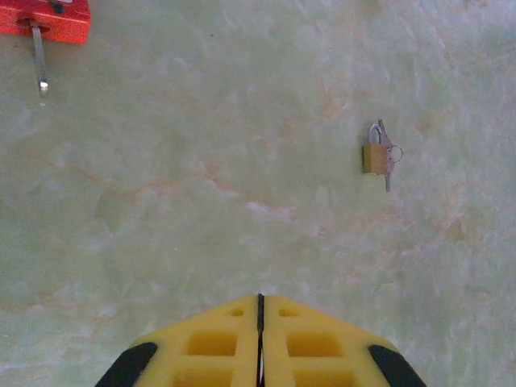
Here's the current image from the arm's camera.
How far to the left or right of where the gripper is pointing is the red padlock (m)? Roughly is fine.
left 0.08m
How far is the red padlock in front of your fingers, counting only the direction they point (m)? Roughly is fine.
0.07m
